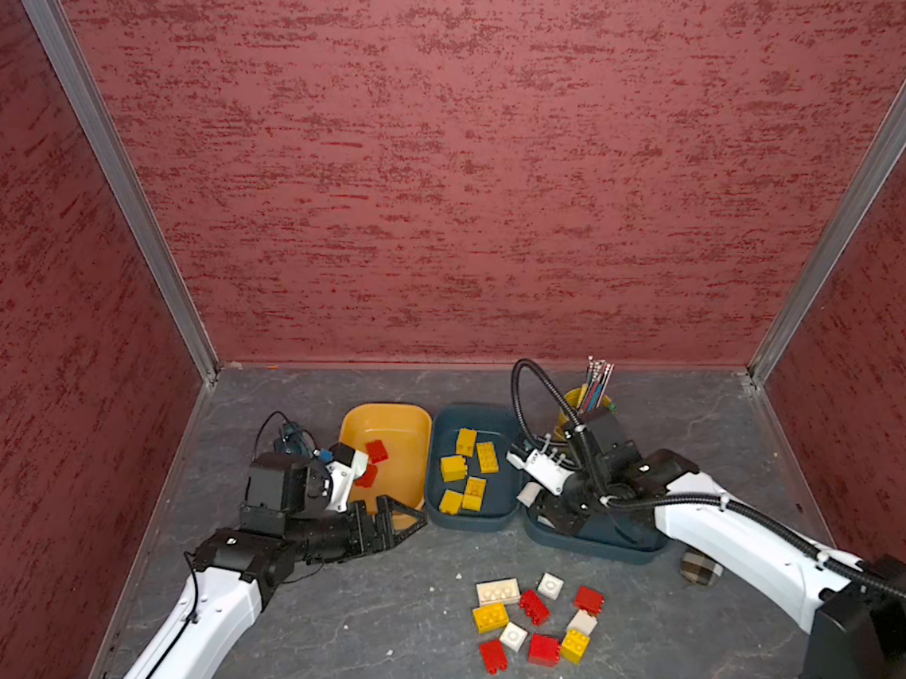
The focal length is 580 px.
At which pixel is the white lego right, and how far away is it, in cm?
(583, 621), 88.2 cm
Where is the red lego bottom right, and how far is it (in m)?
(545, 653), 0.849 m
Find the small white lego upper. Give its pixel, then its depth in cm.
(549, 584), 92.5 cm
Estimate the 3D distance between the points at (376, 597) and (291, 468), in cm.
36.3
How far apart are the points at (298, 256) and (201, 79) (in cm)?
31.0
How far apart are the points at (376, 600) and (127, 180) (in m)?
0.790
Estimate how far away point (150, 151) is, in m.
0.925
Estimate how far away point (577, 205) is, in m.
0.989
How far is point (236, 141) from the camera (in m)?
0.908
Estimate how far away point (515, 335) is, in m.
1.220
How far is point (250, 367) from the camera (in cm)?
125.8
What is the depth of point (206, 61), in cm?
82.3
